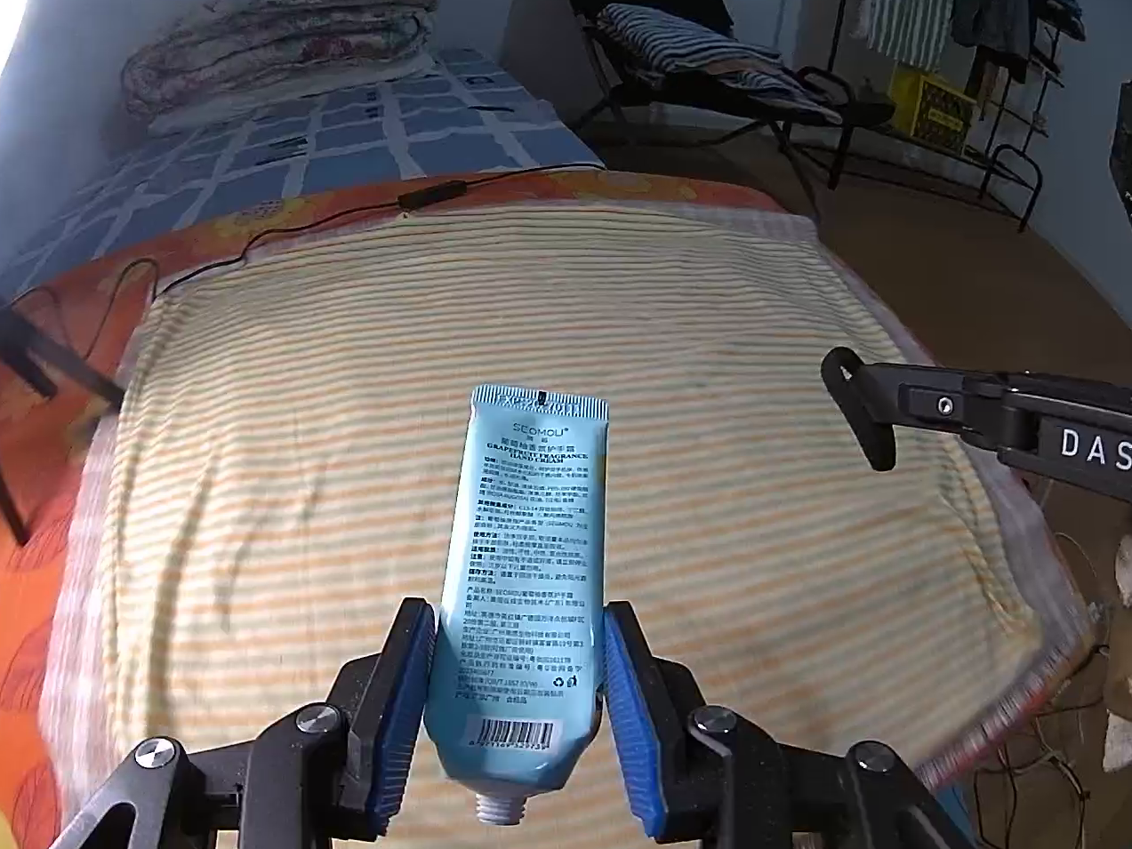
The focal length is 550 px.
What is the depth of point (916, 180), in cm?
158.7
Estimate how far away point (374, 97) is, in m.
0.867
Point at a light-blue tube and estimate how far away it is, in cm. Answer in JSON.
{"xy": [511, 703], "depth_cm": 9.8}
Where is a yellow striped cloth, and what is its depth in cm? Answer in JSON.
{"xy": [832, 599], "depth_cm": 23.5}
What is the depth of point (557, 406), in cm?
13.4
